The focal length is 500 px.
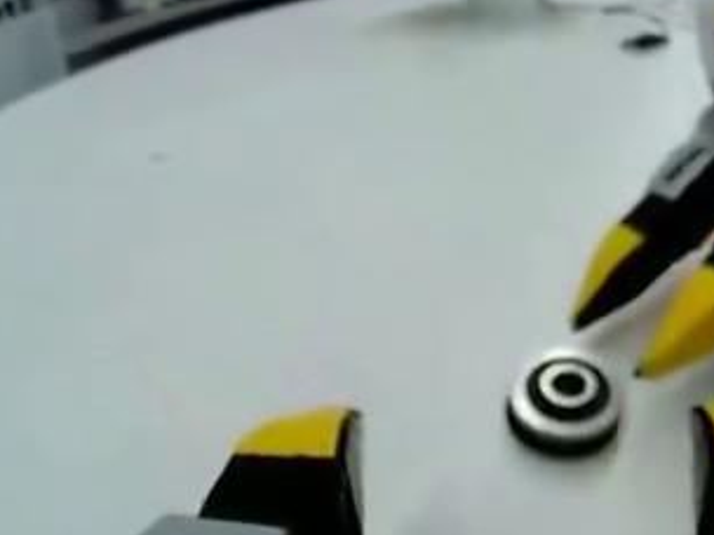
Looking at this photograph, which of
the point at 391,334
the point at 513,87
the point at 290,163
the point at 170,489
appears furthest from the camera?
the point at 513,87

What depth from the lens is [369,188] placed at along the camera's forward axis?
335mm

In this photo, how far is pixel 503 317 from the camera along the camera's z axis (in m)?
0.222

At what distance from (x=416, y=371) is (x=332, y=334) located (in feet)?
0.151

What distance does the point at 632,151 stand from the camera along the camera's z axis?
32.9cm

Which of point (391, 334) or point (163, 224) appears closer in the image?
point (391, 334)

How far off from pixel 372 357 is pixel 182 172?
26.0cm

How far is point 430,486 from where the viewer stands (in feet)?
0.541

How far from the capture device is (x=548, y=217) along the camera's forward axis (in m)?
0.278

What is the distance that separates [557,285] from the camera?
0.764 ft

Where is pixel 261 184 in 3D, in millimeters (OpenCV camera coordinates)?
(-71, -58, 361)

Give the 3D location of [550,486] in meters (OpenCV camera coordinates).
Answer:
(0.061, 0.079, 0.154)

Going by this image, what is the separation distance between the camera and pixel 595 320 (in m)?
0.191

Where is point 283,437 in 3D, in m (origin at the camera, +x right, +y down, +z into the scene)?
(-0.018, 0.037, 0.105)

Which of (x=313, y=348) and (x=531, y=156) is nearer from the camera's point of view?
(x=313, y=348)

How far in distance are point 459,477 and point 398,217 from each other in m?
0.173

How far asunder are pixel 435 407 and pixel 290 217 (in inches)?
6.66

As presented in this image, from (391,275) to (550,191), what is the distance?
12.6 cm

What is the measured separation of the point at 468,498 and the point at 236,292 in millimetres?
161

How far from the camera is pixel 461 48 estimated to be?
2.007 feet

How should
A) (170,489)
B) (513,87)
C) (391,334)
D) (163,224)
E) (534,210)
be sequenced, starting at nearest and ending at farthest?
(170,489)
(391,334)
(534,210)
(163,224)
(513,87)

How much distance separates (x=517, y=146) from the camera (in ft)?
1.172

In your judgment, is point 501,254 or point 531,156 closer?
point 501,254
